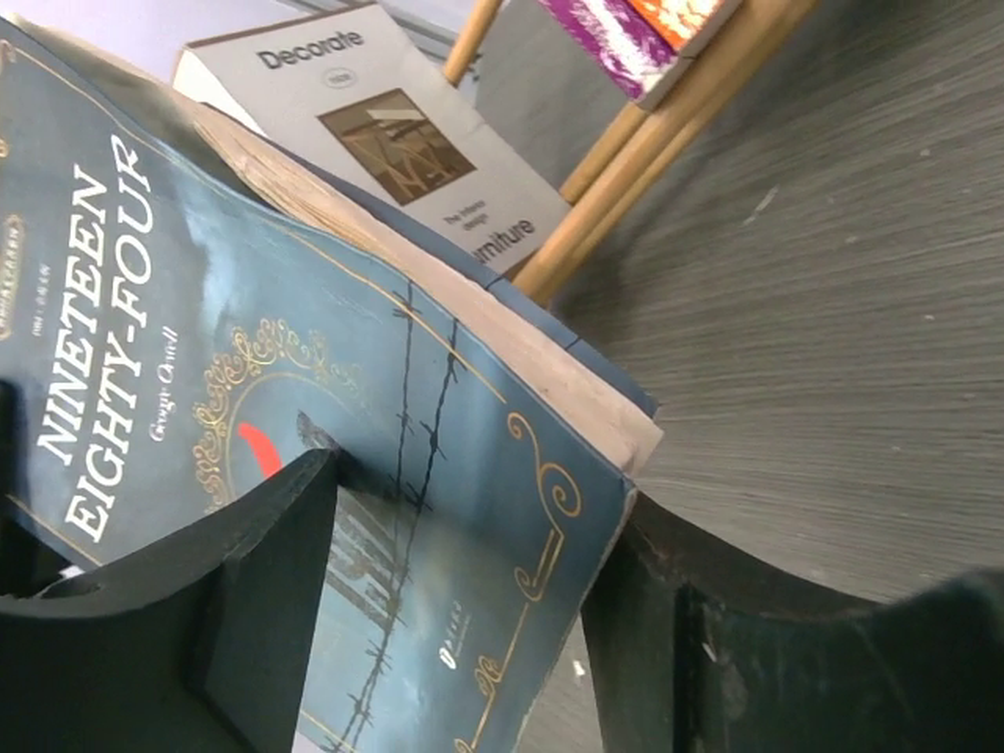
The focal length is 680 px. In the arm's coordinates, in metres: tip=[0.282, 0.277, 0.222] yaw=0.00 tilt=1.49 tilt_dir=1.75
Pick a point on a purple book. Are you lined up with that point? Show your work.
Purple book: pixel (639, 61)
Where the gripper would land if it went straight down: (448, 467)
Offset right in the image ≈ 0.006 m
Offset up in the image ≈ 0.177 m
Image right, in the arm's axes = (cos(yaw), sin(yaw)) = (cos(0.00), sin(0.00)) = (1.000, 0.000)
Image up, in the arm's axes = (-sin(yaw), cos(yaw)) = (0.000, 1.000)
Move = offset right × image right + offset up × image up = 0.006 × (1.000, 0.000) + 0.177 × (0.000, 1.000) = (0.006, 0.177) m
Goal = tip + move = (0.282, 0.277) + (0.006, 0.177) = (0.288, 0.454) m
Distance to move = √(0.006² + 0.177²) = 0.177 m
Lined up (within 0.02 m)? 0.177 ≥ 0.02, so no
